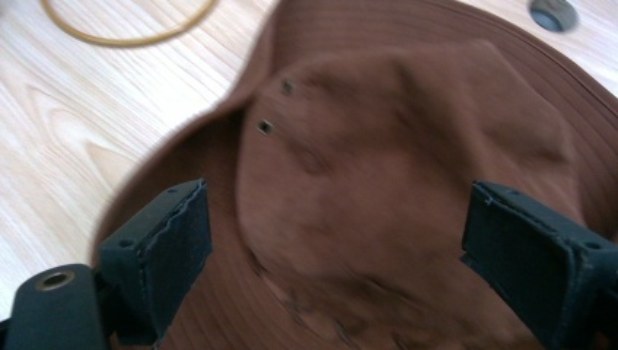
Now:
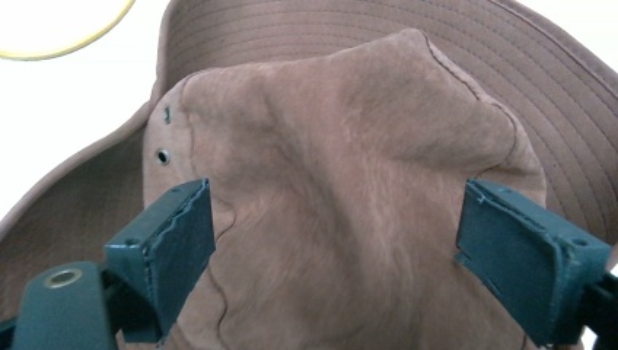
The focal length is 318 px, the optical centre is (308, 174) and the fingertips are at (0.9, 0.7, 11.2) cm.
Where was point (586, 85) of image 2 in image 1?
[593, 106]
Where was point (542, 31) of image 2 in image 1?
[557, 62]
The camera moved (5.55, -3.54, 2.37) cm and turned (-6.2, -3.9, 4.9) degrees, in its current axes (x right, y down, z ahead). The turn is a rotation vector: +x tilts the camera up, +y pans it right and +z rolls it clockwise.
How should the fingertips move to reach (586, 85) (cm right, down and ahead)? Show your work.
Match in image 1: (593, 106)
Lens distortion: small
Corrected for the turn = (593, 106) rotated by (6.2, 3.9, -4.9) degrees = (637, 35)
Disparity in x = 637 - 586 = 51 px
Pixels from centre = 637 - 308 = 329 px
Depth = (focal length * move right - pixels from centre * move ahead) / disparity = (318 * 5.55 - 329 * 2.37) / 51 = (1764.9 - 779.73) / 51 = 985.17 / 51 = 19.3 cm
Right of the camera ≈ 17.1 cm
Down from the camera ≈ -5.5 cm
From the fingertips = (right, down, depth) - fingertips = (17.1, -5.5, 19.3) - (0.9, 0.7, 11.2) = (16.2, -6.2, 8.1) cm
Between the fingers? no
